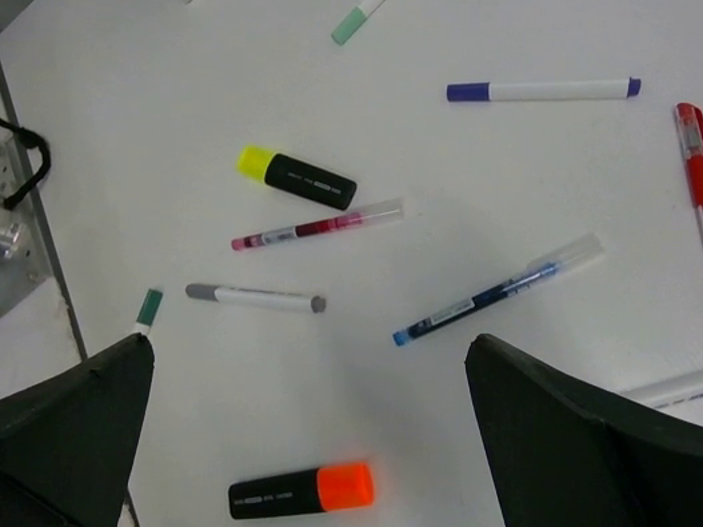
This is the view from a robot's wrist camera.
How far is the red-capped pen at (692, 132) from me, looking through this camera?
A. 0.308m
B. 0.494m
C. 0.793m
A
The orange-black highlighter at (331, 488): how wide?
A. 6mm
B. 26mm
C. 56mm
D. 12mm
B
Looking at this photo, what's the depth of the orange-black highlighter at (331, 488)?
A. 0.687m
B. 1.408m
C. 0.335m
C
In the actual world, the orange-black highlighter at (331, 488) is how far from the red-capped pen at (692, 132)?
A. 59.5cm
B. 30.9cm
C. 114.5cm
B
